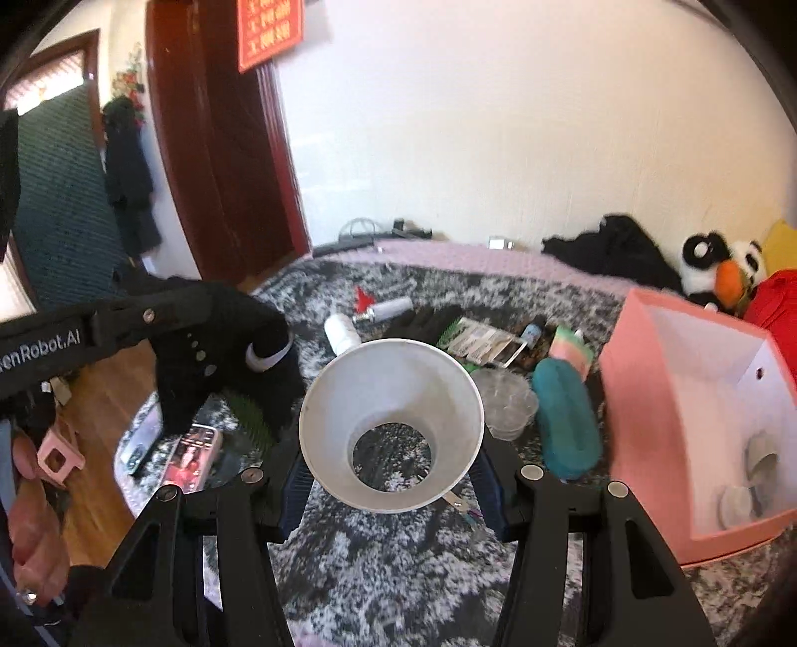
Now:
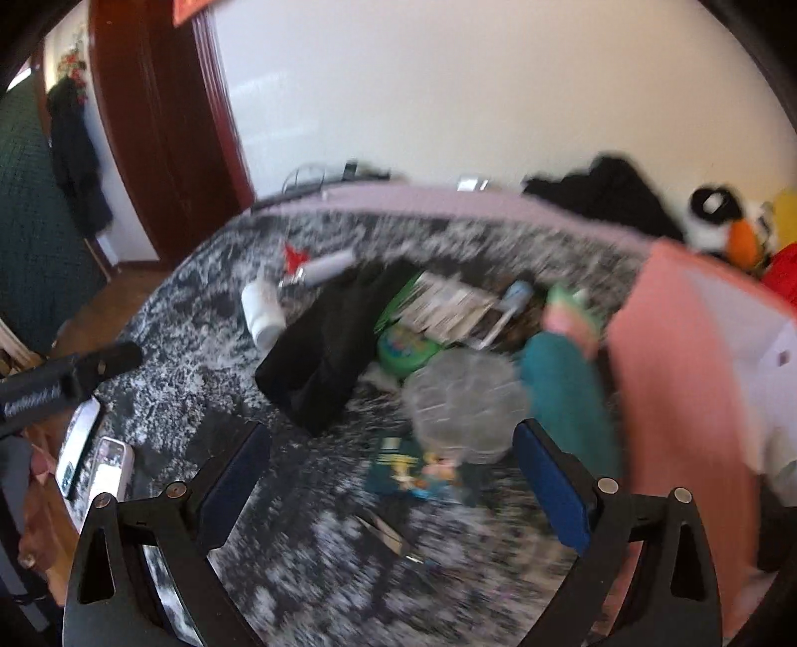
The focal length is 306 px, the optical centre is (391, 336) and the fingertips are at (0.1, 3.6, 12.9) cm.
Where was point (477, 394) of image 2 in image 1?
[502, 398]
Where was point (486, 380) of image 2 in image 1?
[508, 389]
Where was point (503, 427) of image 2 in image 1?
[520, 418]
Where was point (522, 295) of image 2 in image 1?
[534, 333]
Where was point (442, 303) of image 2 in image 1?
[477, 338]
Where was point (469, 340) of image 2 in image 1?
[496, 363]
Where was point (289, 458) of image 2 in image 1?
[367, 438]
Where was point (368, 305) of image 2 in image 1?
[425, 338]
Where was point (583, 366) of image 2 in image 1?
[580, 384]
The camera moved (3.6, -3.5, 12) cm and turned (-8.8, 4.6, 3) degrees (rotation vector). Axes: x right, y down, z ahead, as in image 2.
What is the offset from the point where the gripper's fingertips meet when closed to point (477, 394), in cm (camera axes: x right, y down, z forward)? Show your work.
In image 1: (502, 398)
Lens distortion: small
Corrected for the turn = (502, 398) rotated by (8.8, -4.6, -3) degrees = (475, 344)
Parallax in y = 344 - 394 = -50 px
Pixels from centre = 344 - 336 = 8 px
Depth = (focal length * move down - pixels from centre * move ahead) / parallax = (306 * (-3.5) - 8 * 12) / (-50) = (-1071 - 96) / (-50) = -1167 / (-50) = 23.3 cm
Right of the camera: about 6.9 cm
Down from the camera: about 4.6 cm
From the fingertips = (right, down, depth) - fingertips = (6.9, 4.6, 23.3) - (0.1, 3.6, 12.9) = (6.8, 1.0, 10.4) cm
Would closing now pinch that exact spot? no
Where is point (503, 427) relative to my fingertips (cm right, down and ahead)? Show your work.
In image 1: (520, 418)
Lens distortion: small
Corrected for the turn = (520, 418) rotated by (8.8, -4.6, -3) degrees = (492, 362)
Parallax in y = 362 - 427 = -65 px
Pixels from centre = 362 - 336 = 26 px
Depth = (focal length * move down - pixels from centre * move ahead) / parallax = (306 * (-3.5) - 26 * 12) / (-65) = (-1071 - 312) / (-65) = -1383 / (-65) = 21.3 cm
Right of the camera: about 8.5 cm
Down from the camera: about 6.9 cm
From the fingertips = (right, down, depth) - fingertips = (8.5, 6.9, 21.3) - (0.1, 3.6, 12.9) = (8.4, 3.3, 8.4) cm
Would closing now pinch that exact spot? no
